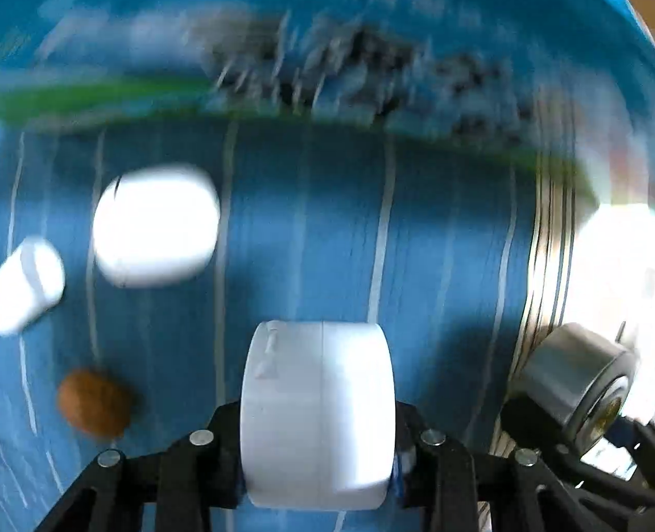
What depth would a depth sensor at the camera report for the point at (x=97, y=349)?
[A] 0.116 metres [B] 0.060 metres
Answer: A
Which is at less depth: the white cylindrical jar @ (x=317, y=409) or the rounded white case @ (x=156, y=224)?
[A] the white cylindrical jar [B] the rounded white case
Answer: A
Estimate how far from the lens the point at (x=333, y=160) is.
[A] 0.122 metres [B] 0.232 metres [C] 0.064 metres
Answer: A
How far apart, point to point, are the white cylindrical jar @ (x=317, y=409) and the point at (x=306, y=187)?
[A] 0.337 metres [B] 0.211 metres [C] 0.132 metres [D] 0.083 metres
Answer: D
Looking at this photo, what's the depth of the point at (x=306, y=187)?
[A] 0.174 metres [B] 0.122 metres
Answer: B
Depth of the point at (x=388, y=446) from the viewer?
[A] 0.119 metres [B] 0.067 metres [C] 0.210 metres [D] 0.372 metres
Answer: B
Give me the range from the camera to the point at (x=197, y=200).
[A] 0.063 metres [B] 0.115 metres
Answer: B
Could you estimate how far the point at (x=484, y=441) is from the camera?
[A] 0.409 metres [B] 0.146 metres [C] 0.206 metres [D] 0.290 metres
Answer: B
